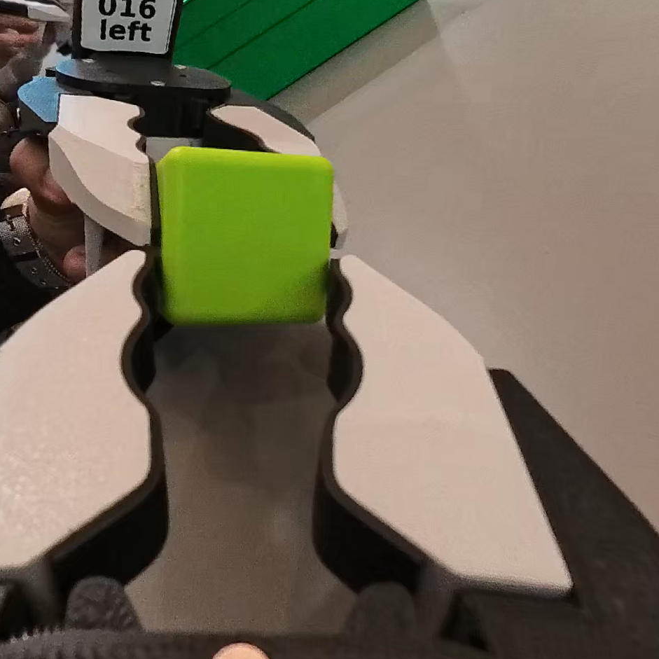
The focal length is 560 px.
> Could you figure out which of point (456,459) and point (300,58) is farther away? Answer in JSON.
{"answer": "point (300,58)"}
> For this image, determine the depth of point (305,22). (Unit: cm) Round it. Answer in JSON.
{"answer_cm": 44}
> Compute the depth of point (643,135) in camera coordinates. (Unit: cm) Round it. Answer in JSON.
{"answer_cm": 27}
